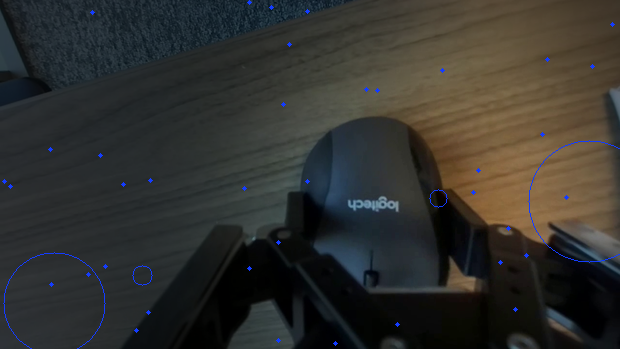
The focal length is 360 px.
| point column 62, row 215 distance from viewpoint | 0.209 m |
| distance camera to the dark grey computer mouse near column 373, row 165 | 0.142 m |
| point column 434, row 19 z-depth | 0.155 m |
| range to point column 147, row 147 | 0.190 m |
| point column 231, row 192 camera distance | 0.191 m |
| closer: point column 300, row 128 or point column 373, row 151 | point column 373, row 151 |
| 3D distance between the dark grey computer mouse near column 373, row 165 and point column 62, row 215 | 0.185 m |
